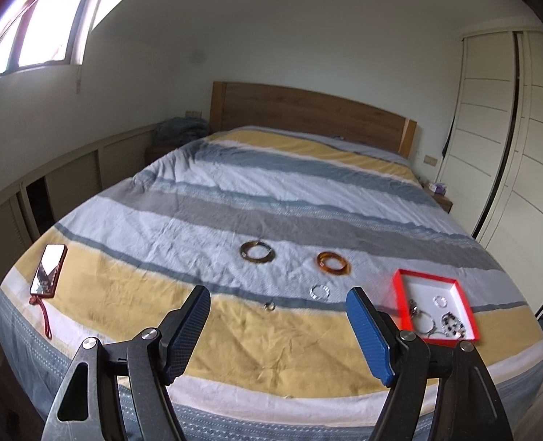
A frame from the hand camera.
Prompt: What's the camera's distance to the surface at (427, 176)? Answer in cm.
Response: 189.5

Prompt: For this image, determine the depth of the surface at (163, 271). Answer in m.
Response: 0.405

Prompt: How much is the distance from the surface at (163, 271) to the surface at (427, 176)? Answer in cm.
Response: 243.3

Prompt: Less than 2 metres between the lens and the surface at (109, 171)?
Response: Yes

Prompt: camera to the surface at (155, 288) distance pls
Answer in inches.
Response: 14.2

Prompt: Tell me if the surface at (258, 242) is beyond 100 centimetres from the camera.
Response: No

